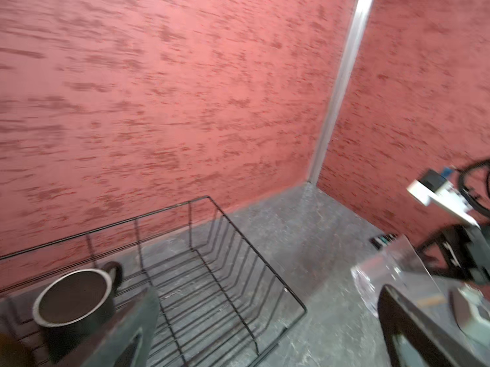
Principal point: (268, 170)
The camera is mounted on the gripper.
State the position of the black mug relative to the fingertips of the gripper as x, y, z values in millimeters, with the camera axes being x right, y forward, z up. (-254, 194, -115)
